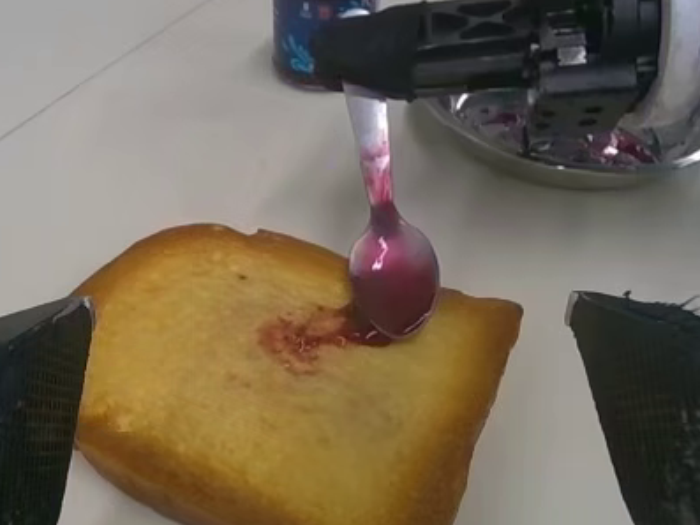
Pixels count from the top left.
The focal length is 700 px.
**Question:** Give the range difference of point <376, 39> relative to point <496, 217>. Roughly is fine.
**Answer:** -77mm

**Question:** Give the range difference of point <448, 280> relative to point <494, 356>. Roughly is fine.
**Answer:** 55mm

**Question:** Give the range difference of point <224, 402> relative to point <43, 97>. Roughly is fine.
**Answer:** -166mm

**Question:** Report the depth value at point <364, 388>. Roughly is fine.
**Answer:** 202mm

